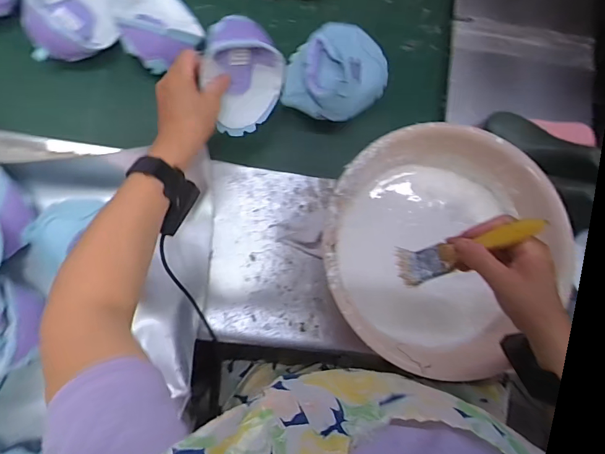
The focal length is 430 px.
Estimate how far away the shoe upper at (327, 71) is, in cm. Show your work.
Edges: (285, 72), (388, 72)
Physical size ≈ 15.4 cm
Size in the image = 388 − 285 = 103 px
Distance from the camera = focal length × physical size ÷ size in the image = 430 × 15.4 ÷ 103 = 64.3 cm
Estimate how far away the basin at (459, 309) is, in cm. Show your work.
Edges: (444, 122), (444, 381)
Physical size ≈ 34.8 cm
Size in the image = 381 − 122 = 259 px
Distance from the camera = focal length × physical size ÷ size in the image = 430 × 34.8 ÷ 259 = 57.8 cm
